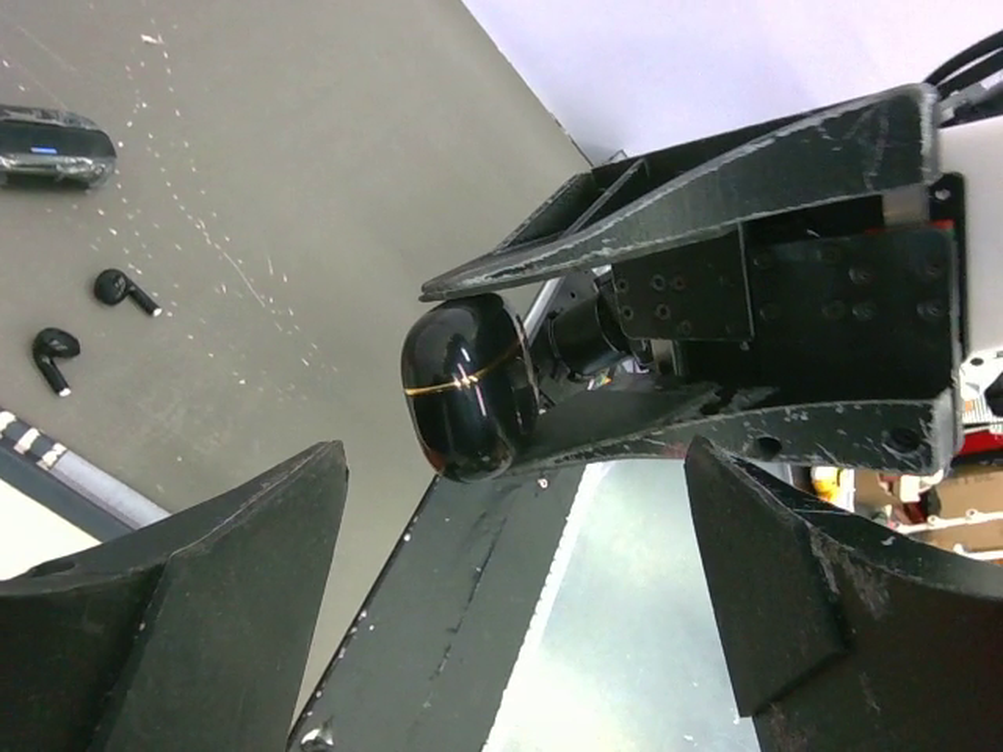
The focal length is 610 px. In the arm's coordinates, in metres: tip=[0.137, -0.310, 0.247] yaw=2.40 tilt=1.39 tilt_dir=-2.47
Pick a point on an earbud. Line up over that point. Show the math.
Earbud: at (54, 343)
Spot straight below the gripper: (505, 458)
Offset right in the picture ~ -0.097 m
Offset up in the picture ~ 0.089 m
Picture right, in the arm's axes = (cos(yaw), sin(yaw)) = (cos(2.40), sin(2.40)) = (-0.737, 0.675)
Picture up, in the arm's axes = (-sin(yaw), cos(yaw)) = (-0.675, -0.737)
Move = offset right * picture right + offset up * picture up = -0.097 * (-0.737, 0.675) + 0.089 * (-0.675, -0.737) = (0.011, -0.131) m
Target = tip + move = (0.137, -0.310) + (0.011, -0.131) = (0.148, -0.441) m
Length of the move = sqrt(0.011**2 + (-0.131)**2) = 0.131 m
Lined up already (within 0.02 m)? 0.131 >= 0.02, so no
